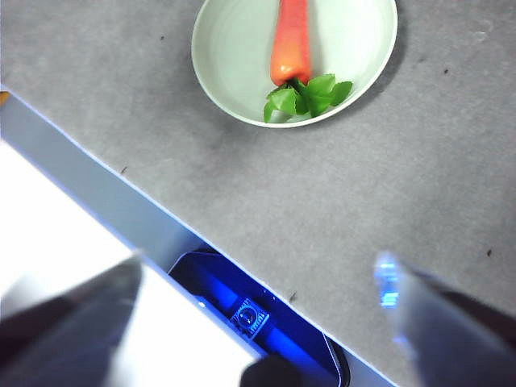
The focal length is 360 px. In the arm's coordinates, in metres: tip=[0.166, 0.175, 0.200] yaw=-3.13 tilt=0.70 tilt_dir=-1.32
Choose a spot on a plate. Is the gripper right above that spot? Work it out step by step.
Plate: pixel (351, 31)
Going straight down, the gripper lands at: (305, 289)
Offset right in the picture: about 0.054 m
Offset up in the picture: about 0.249 m
Picture right, in the arm's axes = (cos(yaw), sin(yaw)) = (cos(-3.13), sin(-3.13)) = (-1.000, -0.012)
Picture up, in the arm's axes = (-sin(yaw), cos(yaw)) = (0.012, -1.000)
Move = offset right * picture right + offset up * picture up = 0.054 * (-1.000, -0.012) + 0.249 * (0.012, -1.000) = (-0.051, -0.250) m
Goal = tip + move = (0.166, 0.175) + (-0.051, -0.250) = (0.115, -0.075) m
Distance to move = sqrt((-0.051)^2 + (-0.250)^2) = 0.255 m
Lined up (within 0.02 m)? 0.255 >= 0.02, so no
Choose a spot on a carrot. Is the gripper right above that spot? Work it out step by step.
Carrot: pixel (291, 64)
Going straight down, the gripper lands at: (305, 289)
Offset right in the picture: about -0.004 m
Offset up in the picture: about 0.196 m
Picture right, in the arm's axes = (cos(yaw), sin(yaw)) = (cos(-3.13), sin(-3.13)) = (-1.000, -0.012)
Picture up, in the arm's axes = (-sin(yaw), cos(yaw)) = (0.012, -1.000)
Move = offset right * picture right + offset up * picture up = -0.004 * (-1.000, -0.012) + 0.196 * (0.012, -1.000) = (0.006, -0.196) m
Goal = tip + move = (0.166, 0.175) + (0.006, -0.196) = (0.172, -0.021) m
Distance to move = sqrt(0.006^2 + (-0.196)^2) = 0.196 m
Lined up (within 0.02 m)? 0.196 >= 0.02, so no
